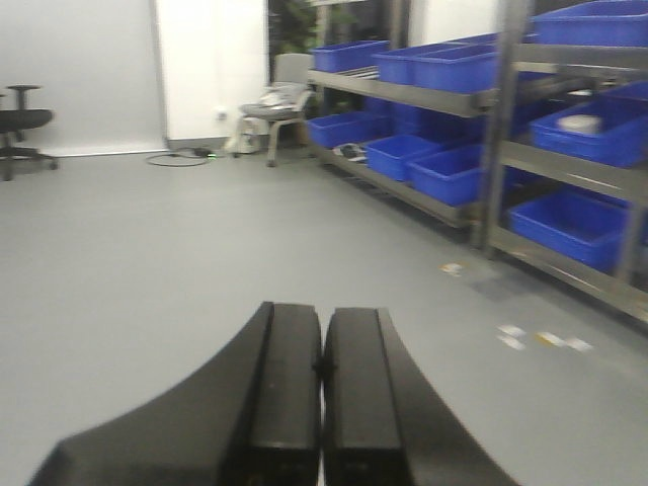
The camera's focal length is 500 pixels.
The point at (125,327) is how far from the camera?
1.755 m.
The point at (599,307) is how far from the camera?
1.928 m.
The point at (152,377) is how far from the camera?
1.480 m.
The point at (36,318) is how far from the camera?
1.904 m.
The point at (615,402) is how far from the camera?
1.516 m.
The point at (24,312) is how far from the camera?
1.947 m.
